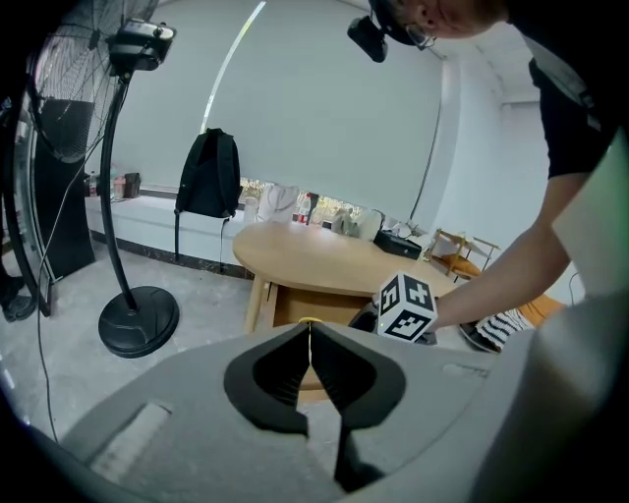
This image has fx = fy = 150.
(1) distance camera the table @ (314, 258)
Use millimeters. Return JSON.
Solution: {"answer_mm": 432}
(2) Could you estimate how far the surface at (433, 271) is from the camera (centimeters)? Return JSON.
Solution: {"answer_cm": 65.0}
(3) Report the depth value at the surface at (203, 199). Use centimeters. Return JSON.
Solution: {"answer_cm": 70.0}
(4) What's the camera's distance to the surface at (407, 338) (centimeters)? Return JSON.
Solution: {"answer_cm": 18.0}
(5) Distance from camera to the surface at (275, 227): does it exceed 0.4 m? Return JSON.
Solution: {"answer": true}
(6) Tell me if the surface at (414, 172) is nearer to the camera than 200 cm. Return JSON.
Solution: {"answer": true}
